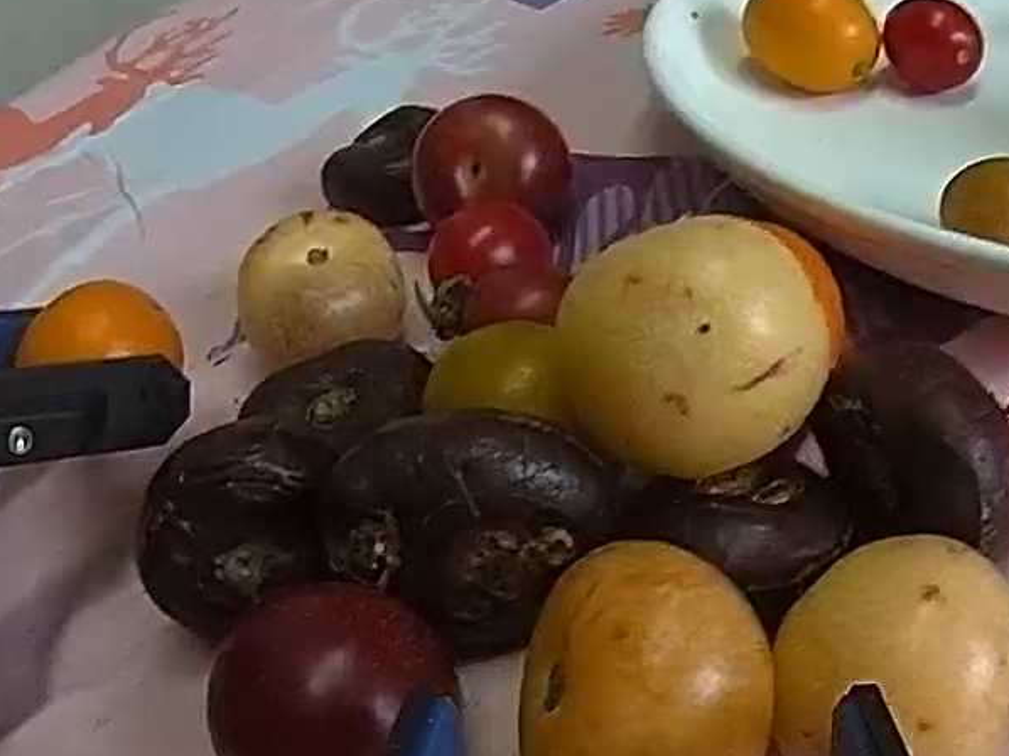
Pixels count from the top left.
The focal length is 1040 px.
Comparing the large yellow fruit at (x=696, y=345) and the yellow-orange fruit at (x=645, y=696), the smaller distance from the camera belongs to the yellow-orange fruit.
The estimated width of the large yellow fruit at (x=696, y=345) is 41 millimetres.
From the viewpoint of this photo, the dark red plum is 137 millimetres away.
